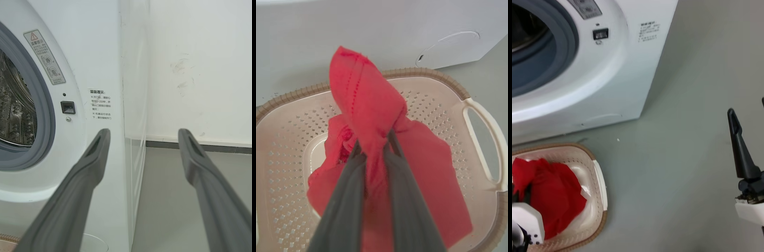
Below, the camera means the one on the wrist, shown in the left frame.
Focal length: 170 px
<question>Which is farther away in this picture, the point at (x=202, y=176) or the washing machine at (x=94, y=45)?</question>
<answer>The washing machine at (x=94, y=45), it's more distant.</answer>
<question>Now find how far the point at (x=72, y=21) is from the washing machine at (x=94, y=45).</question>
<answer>roughly 38 millimetres</answer>
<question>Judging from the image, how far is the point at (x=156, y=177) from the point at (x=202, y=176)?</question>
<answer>Roughly 772 millimetres.</answer>
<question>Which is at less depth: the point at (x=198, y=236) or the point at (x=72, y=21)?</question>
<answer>Going with the point at (x=72, y=21).</answer>
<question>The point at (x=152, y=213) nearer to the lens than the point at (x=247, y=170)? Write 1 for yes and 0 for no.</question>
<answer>1</answer>
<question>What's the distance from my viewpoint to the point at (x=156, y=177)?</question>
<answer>The depth is 810 millimetres.</answer>
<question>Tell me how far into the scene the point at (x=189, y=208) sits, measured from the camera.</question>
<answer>I'd estimate 648 millimetres.</answer>
